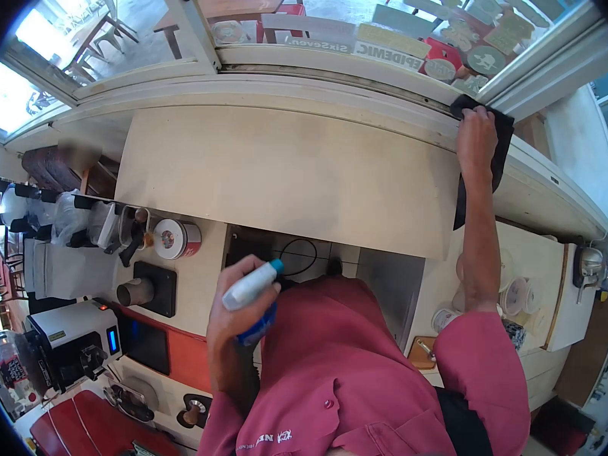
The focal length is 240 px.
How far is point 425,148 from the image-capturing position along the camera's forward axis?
1.406 ft

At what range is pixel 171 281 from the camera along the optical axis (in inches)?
21.03

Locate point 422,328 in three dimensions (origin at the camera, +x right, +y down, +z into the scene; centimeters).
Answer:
(34.5, 29.6, 58.3)

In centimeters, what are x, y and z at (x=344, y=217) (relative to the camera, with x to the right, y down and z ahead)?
(7.6, -1.9, 44.1)

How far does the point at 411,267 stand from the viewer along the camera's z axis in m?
0.652

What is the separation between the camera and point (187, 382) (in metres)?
0.555

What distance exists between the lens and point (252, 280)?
293 millimetres

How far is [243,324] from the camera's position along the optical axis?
0.279m

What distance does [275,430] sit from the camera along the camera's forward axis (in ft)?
0.598

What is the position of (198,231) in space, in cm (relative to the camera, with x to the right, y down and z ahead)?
(-26.5, 0.8, 54.9)

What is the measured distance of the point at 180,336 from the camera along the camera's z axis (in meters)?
0.550

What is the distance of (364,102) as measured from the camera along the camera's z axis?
0.415 metres

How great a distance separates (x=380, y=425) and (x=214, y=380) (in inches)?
10.99
